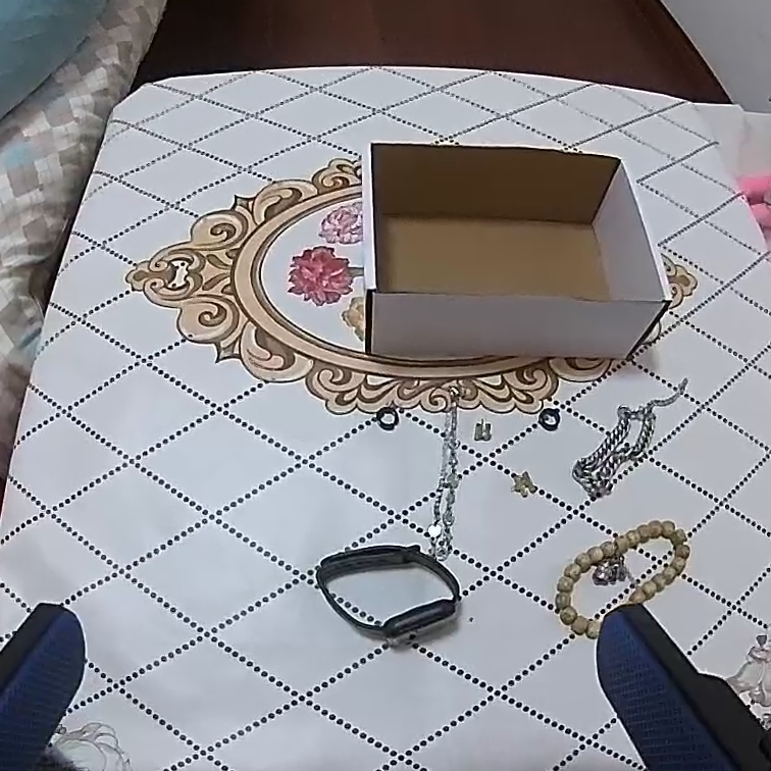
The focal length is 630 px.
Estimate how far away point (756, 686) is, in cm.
30.0
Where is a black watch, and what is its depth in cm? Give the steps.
Location: (389, 590)
Opposite edges: (325, 601), (459, 587)
Size in pixels = sqrt((459 - 325)**2 + (601 - 587)**2) = 135 px
Actual size ~ 7.5 cm
Depth = focal length * actual size / size in pixels = 630 * 7.5 / 135 = 35.0 cm
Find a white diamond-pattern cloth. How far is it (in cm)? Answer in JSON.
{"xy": [230, 550], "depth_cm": 34.8}
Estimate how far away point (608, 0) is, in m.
1.31
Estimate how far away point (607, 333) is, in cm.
35.8
